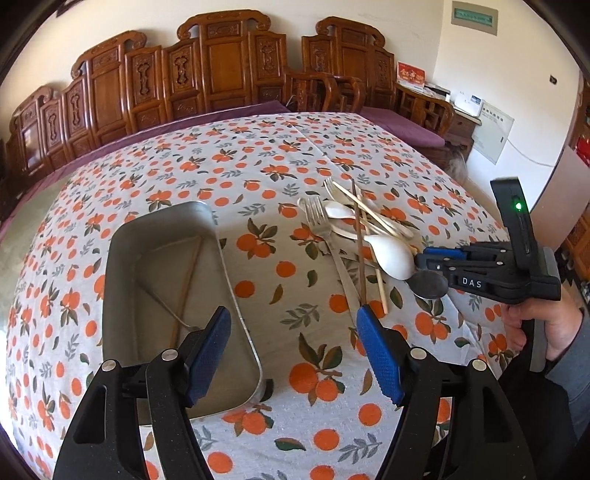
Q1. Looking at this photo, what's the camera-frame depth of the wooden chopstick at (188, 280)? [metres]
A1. Approximately 0.22 m.

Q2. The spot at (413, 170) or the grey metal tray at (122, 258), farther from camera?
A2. The spot at (413, 170).

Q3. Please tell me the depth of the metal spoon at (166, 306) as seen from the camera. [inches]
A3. Approximately 8 in.

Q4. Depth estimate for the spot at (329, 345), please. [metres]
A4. Approximately 0.19 m.

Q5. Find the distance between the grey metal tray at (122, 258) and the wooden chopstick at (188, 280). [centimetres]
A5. Approximately 9 cm.

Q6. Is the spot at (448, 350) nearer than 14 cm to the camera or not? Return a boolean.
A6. False

